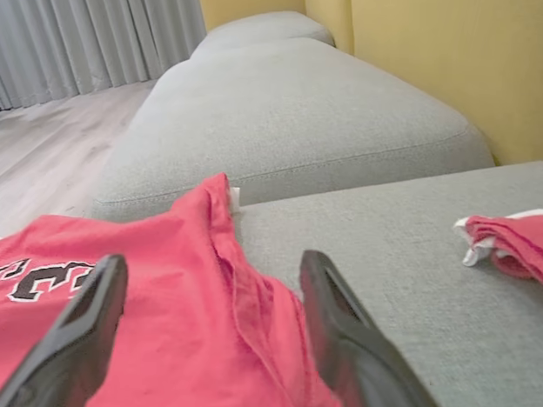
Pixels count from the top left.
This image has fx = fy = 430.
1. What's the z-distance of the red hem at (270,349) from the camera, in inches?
7.8 inches
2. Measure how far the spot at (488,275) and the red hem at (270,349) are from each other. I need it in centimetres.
13.4 centimetres
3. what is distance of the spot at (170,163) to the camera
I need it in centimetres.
58.6 centimetres
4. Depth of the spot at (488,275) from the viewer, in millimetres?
251 millimetres
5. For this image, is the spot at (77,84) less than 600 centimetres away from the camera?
yes
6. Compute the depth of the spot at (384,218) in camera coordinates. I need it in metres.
0.330 metres
